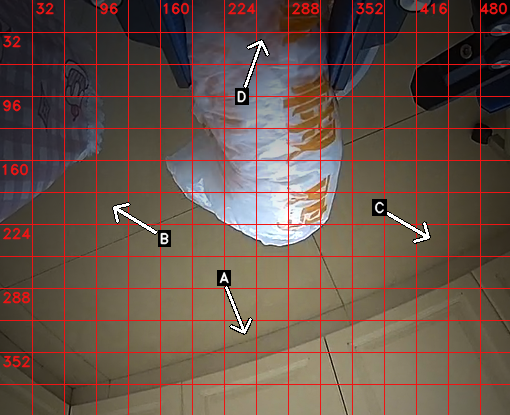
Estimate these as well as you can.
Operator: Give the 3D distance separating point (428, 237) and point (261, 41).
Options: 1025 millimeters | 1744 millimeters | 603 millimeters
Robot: 1025 millimeters
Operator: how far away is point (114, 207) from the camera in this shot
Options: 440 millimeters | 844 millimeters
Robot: 844 millimeters
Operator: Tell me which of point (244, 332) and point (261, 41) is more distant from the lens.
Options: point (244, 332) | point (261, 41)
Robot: point (244, 332)
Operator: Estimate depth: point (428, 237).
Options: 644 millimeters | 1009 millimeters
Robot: 1009 millimeters
